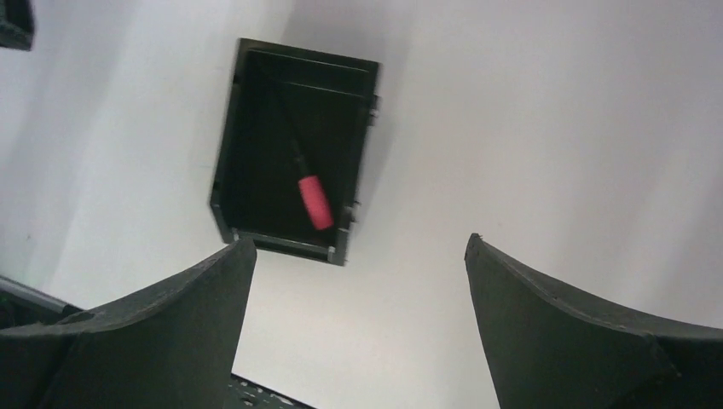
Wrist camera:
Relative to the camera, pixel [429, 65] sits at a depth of 37.1 cm.
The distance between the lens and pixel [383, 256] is 38.0 cm.
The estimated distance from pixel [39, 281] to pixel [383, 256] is 36.1 cm.
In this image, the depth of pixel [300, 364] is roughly 38.6 cm.
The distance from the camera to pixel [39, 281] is 38.1 cm.
